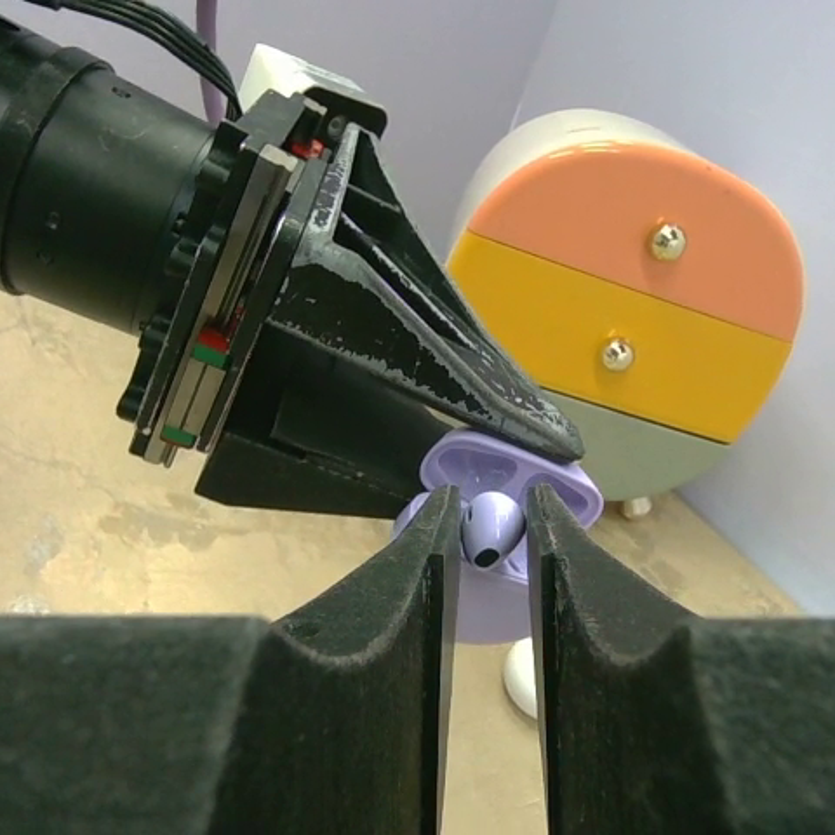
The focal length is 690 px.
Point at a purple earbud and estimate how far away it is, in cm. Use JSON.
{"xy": [493, 522], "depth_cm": 14.0}
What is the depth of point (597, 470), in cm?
47.5
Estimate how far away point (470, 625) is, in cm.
16.3
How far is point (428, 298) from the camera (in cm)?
18.1
